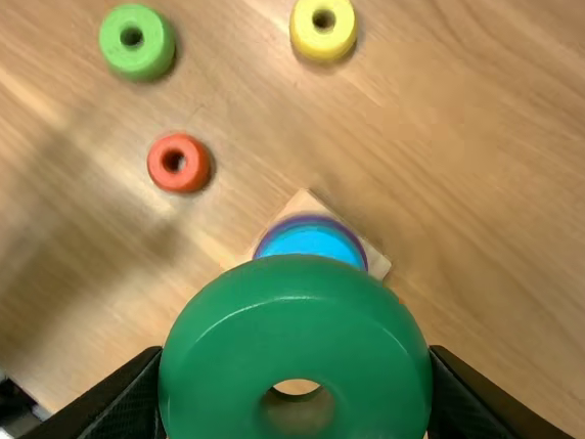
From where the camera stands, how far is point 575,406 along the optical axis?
0.950ft

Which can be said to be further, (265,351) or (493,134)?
(493,134)

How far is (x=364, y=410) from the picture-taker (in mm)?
76

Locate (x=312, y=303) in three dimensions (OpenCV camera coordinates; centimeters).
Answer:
(0.4, 1.5, 7.2)

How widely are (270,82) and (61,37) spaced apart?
6.55 inches

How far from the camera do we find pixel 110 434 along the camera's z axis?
2.68 inches

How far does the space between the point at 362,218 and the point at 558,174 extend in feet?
0.489

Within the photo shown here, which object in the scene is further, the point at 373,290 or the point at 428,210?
the point at 428,210

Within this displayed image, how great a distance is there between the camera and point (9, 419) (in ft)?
1.033

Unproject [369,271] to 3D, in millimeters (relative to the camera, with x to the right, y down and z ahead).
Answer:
(54, 36, 275)

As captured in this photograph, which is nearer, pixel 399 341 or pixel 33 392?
pixel 399 341

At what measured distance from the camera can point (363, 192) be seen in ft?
0.974

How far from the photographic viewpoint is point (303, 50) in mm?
288

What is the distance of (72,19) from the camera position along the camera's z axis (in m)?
0.306

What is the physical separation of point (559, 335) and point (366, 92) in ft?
0.758

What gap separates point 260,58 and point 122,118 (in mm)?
115

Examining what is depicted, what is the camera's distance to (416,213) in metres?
0.295
